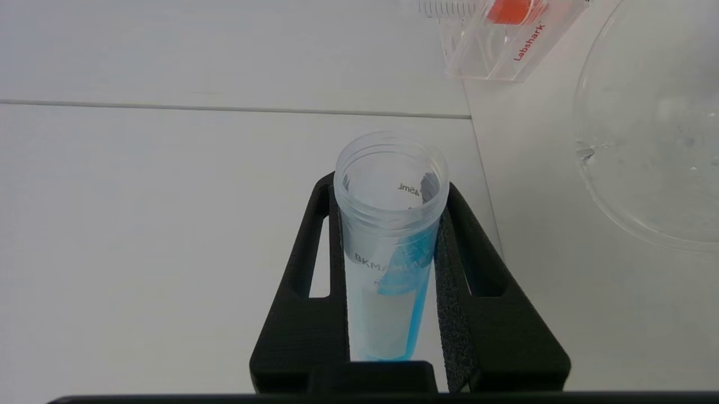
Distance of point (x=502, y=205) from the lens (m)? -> 0.394 m
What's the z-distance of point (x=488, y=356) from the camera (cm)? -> 6.6 cm
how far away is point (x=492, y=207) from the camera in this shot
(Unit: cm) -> 39.6 cm
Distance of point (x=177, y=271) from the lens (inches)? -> 13.0 in
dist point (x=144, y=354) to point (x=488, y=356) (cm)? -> 32.5 cm
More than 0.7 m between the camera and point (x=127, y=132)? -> no
